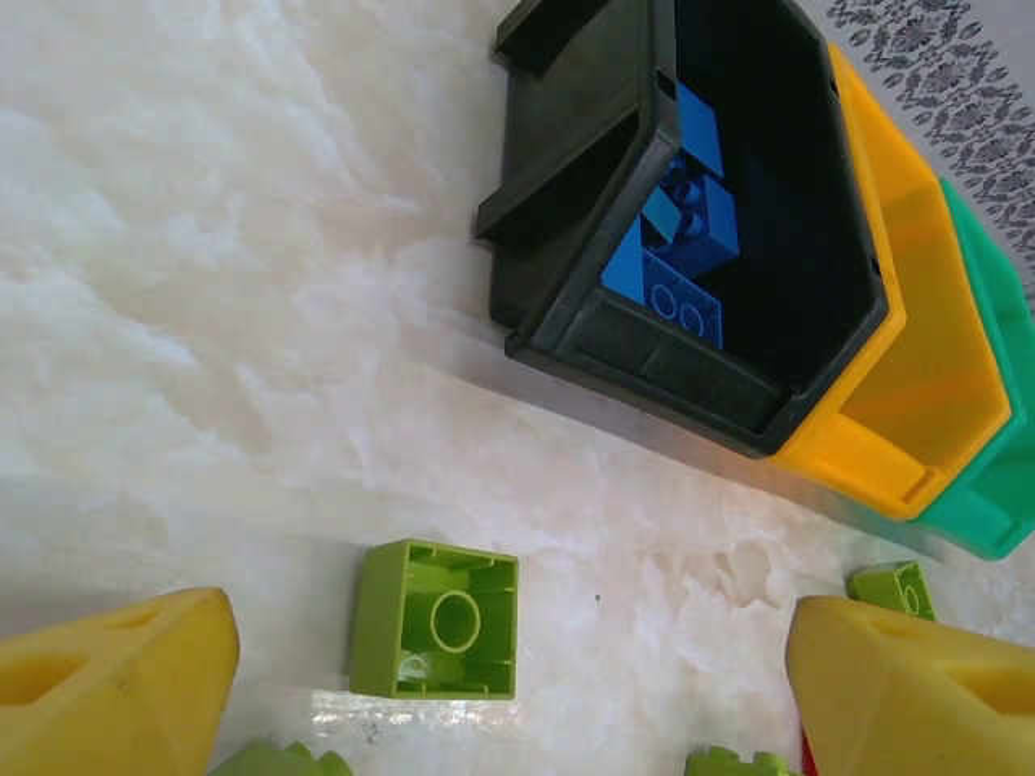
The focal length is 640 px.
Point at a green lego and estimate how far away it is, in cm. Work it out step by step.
Location: (437, 613)
Opposite edges: (355, 617), (515, 623)
Span in pixels = √((515 - 355)² + (623 - 617)²) = 160 px
Actual span ≈ 3.6 cm
Depth = focal length × actual span / span in pixels = 640 × 3.6 / 160 = 14.4 cm
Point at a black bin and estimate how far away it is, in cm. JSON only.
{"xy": [599, 65], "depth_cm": 19.2}
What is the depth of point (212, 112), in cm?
16.5
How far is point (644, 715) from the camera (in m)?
0.196
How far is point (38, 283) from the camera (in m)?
0.128
